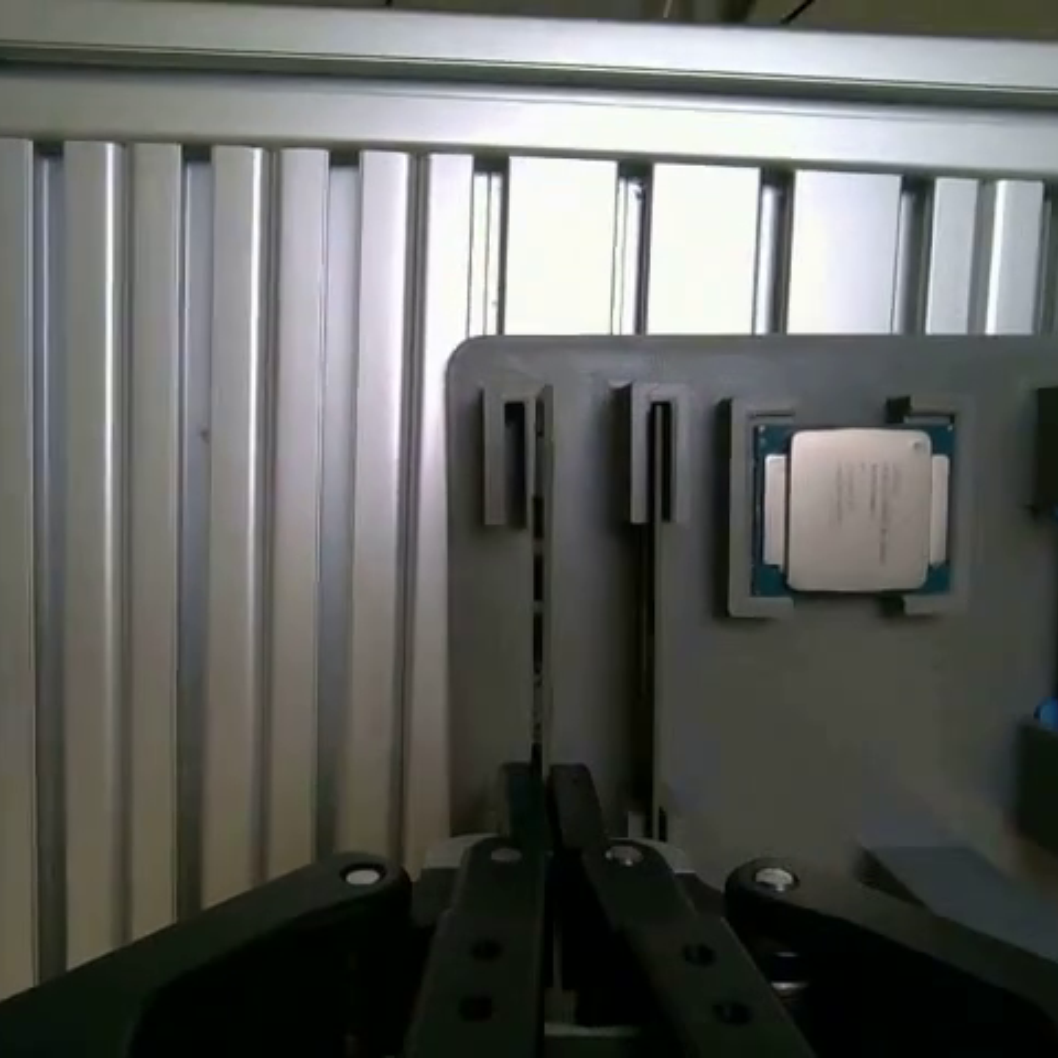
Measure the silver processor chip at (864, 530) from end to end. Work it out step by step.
Actual size ≈ 4.3 cm
Edges: (864, 428), (864, 591)
Size in pixels = 591 - 428 = 163 px
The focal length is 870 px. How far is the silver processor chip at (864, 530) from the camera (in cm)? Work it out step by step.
Depth = focal length * actual size / size in pixels = 870 * 4.3 / 163 = 23.0 cm
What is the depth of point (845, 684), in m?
0.242
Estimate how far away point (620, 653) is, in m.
0.241
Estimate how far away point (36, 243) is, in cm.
23.7
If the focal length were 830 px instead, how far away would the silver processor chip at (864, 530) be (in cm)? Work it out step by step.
Depth = focal length * actual size / size in pixels = 830 * 4.3 / 163 = 21.9 cm
